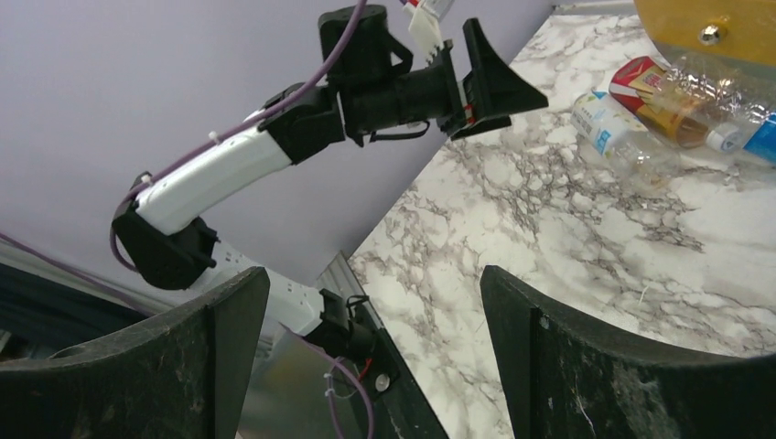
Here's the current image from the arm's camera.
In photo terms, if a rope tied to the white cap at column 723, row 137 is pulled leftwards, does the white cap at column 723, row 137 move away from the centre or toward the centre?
toward the centre

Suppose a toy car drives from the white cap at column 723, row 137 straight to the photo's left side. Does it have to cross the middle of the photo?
yes

